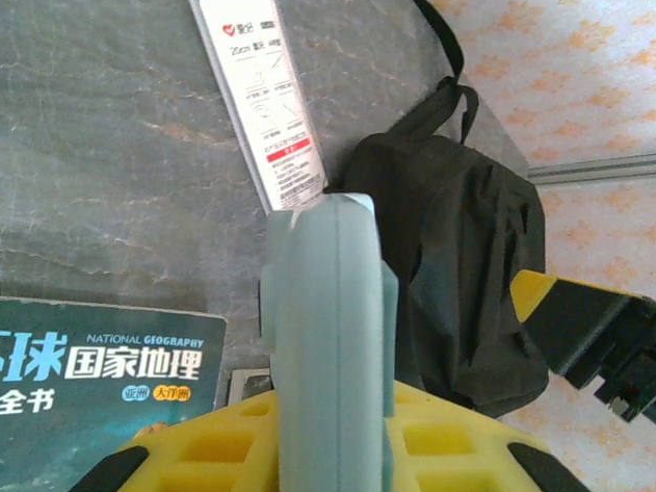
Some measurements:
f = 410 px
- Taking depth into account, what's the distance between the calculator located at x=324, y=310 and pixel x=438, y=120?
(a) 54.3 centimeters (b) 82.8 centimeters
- (a) 54.3 centimeters
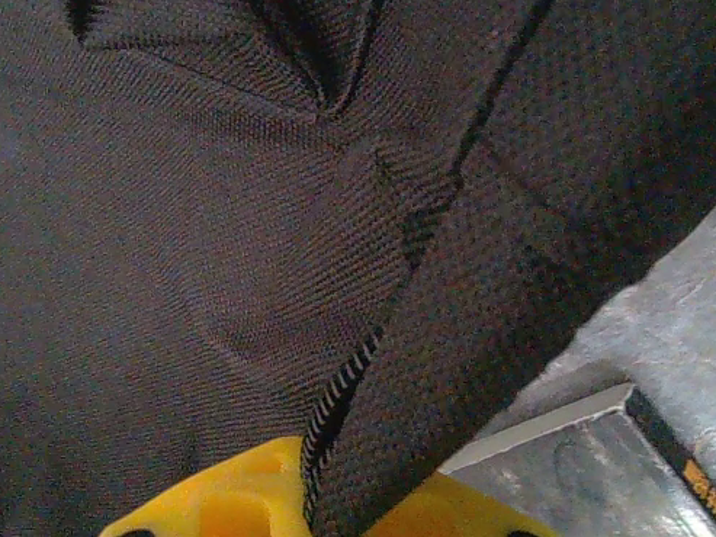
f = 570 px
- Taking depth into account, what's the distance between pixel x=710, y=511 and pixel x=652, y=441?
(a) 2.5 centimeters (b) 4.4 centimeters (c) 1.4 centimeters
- (a) 2.5 centimeters
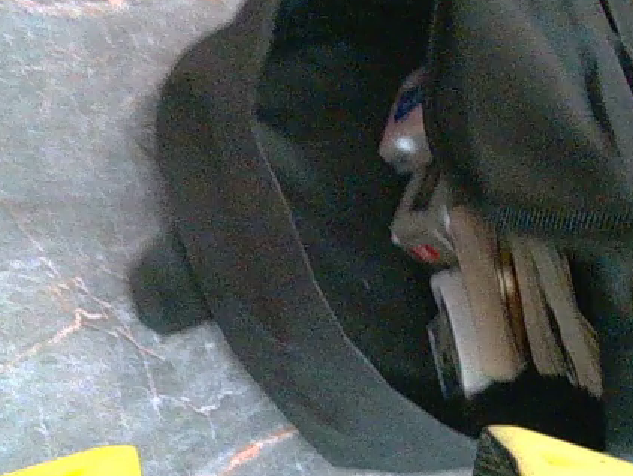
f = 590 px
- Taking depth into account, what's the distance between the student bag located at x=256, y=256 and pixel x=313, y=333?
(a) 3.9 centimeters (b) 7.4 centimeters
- (a) 3.9 centimeters
